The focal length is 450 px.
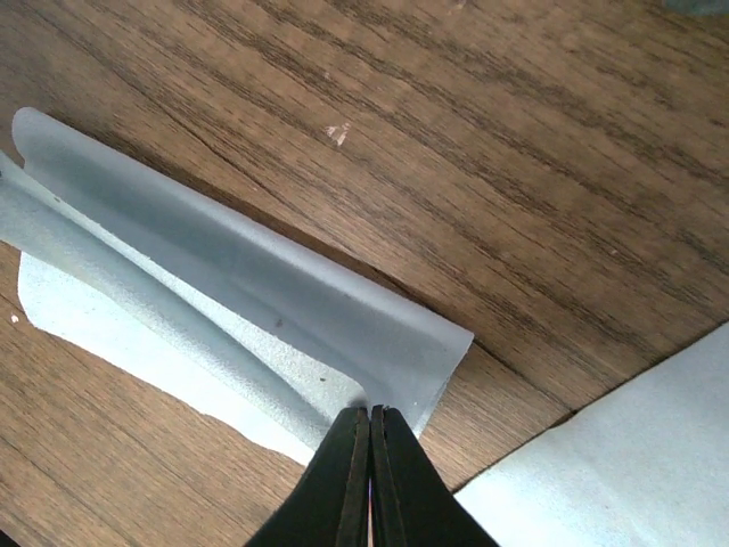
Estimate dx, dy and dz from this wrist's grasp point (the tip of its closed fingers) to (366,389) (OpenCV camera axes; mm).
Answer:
(-1, -5, 20)

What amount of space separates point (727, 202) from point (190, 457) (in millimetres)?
158

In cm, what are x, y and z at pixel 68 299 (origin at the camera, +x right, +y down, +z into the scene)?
(-9.2, 0.8, 13.8)

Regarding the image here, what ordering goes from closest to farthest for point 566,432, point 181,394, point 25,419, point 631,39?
point 631,39
point 566,432
point 181,394
point 25,419

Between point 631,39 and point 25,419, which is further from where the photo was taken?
point 25,419

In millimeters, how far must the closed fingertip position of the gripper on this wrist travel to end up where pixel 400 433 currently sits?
19

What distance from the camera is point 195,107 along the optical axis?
0.377 ft

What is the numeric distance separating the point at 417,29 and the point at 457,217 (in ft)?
0.14

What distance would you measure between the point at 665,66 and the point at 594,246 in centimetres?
3.8

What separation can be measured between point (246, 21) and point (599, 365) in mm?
118

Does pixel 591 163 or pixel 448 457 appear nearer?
pixel 591 163

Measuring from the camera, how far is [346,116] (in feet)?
0.35

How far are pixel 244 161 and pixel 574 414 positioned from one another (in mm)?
105

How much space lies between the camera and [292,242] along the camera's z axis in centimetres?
11.6

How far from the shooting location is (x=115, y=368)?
141mm

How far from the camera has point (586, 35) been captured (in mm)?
90

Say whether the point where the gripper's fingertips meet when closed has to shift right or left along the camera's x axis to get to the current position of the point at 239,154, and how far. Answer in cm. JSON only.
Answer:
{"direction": "left", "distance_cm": 3.3}

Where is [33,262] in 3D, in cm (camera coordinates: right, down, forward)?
(-10.2, -0.3, 13.7)

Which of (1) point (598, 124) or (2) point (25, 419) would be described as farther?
(2) point (25, 419)

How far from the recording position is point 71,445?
0.506 ft

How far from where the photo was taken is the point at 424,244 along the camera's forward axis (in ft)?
0.35

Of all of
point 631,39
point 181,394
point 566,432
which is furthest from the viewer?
point 181,394

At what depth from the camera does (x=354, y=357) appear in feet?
0.38

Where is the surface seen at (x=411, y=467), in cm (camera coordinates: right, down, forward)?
(0.7, 2.9, 6.6)

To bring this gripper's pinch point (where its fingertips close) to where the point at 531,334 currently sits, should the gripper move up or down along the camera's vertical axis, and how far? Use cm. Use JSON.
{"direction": "up", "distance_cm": 2.0}

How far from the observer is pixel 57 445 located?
0.16 m

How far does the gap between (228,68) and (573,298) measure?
3.95 inches
